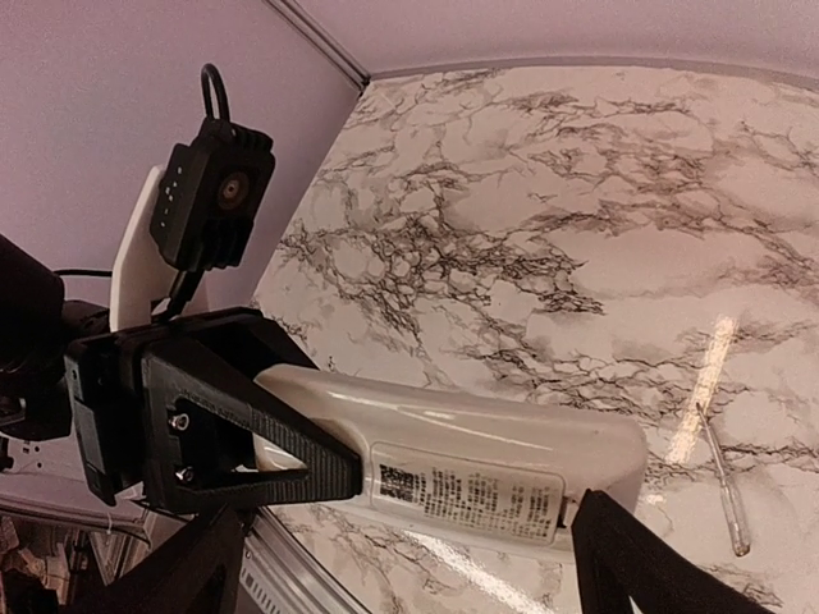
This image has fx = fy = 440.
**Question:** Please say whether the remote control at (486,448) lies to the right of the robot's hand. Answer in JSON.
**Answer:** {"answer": true}

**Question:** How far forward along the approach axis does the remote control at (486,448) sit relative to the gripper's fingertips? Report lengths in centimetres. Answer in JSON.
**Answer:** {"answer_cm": 2.2}

